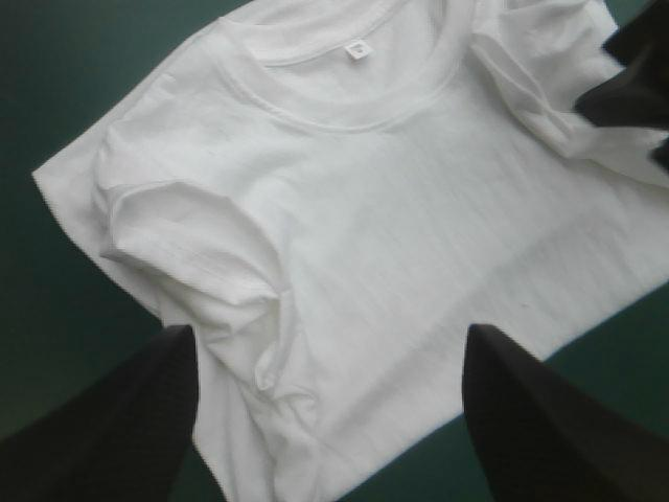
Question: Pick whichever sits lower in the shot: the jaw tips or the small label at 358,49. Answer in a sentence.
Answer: The jaw tips are lower in the shot.

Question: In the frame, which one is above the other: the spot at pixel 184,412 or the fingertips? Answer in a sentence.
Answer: The fingertips appear above the spot at pixel 184,412 in the frame.

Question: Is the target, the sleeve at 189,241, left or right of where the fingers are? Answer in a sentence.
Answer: To line up with the sleeve at 189,241, the gripper must shift left.

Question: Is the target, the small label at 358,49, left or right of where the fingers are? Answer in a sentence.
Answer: To line up with the small label at 358,49, the gripper must shift right.

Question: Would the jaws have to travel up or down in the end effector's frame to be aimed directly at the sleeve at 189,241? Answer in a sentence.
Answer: In the gripper's frame, pointing straight at the sleeve at 189,241 requires the gripper to move down.

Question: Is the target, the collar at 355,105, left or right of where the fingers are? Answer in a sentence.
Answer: To line up with the collar at 355,105, the gripper must shift right.

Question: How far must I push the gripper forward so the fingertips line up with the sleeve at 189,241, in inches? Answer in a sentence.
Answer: The forward offset of the sleeve at 189,241 from the gripper's fingertips along the gripper's pointing direction is 6.5 inches.

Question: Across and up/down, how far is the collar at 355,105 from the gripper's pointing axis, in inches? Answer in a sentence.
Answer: The sideways and vertical offset from the gripper's axis to the collar at 355,105 is 0.7 inches to the right and 0.9 inches up.

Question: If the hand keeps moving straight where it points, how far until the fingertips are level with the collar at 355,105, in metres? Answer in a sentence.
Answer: Along the tool axis, the collar at 355,105 sits beyond the tool tip by 0.259 metres.

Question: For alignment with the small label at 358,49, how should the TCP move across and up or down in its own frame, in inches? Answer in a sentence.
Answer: To center the small label at 358,49 on the tool axis, the gripper moves 0.8 inches to the right and 2.3 inches up.

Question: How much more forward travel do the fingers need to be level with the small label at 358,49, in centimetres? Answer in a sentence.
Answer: The fingertips would come level with the small label at 358,49 after a forward move of 27.8 centimetres.

